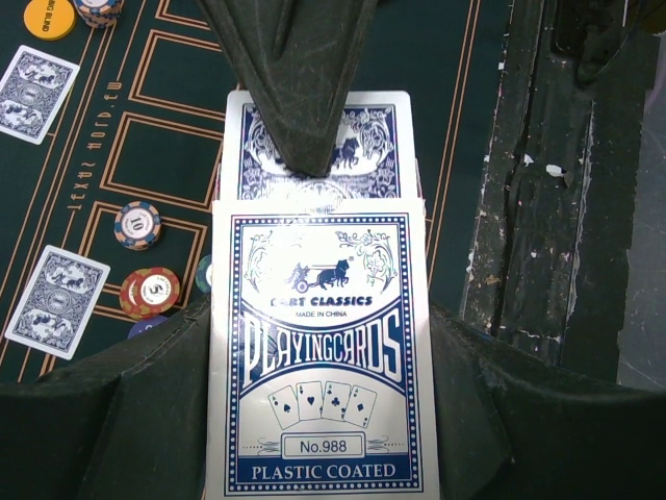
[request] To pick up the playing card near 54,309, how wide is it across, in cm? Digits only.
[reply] 6.4
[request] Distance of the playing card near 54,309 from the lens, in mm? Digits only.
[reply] 360
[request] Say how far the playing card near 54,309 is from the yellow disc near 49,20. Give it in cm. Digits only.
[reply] 28.4
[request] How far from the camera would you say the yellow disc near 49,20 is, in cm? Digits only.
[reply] 39.8
